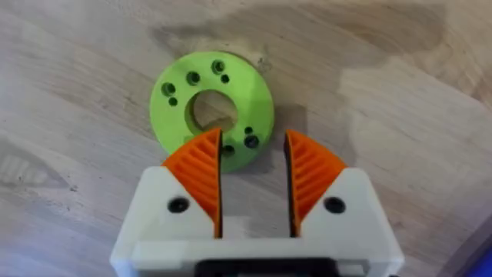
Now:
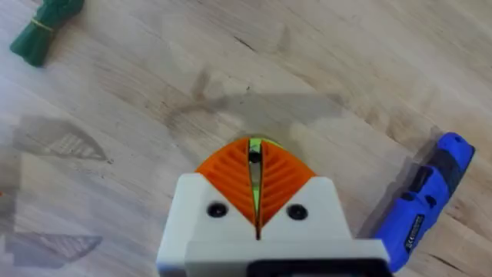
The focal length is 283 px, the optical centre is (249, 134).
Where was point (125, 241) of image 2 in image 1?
out of view
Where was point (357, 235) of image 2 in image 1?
[448, 268]
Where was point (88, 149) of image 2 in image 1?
[40, 174]
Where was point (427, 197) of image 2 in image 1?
out of view
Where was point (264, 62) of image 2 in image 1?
[282, 11]
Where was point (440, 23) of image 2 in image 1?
out of view
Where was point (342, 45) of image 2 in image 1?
out of view
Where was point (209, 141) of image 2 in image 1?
hidden
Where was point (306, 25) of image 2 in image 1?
out of view
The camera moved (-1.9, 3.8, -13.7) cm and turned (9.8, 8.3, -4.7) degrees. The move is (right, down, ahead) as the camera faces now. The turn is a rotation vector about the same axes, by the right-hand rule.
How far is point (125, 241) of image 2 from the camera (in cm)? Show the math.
In image 1: out of view, so can't triangulate
Depth ≈ 35.9 cm
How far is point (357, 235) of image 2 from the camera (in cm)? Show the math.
In image 1: (448, 268)
Lens distortion: small
With the camera's turn undone = (448, 268) rotated by (-9.8, -8.3, 4.7) degrees = (395, 333)
Shift in y = 333 − 235 = 98 px
Pixels from centre = 333 − 134 = 199 px
Depth = (focal length × move down − pixels from centre × move ahead) / shift = (283 × 3.8 − 199 × (-13.7)) / 98 = (1075.4 − (-2726.3)) / 98 = 3801.7 / 98 = 38.8 cm
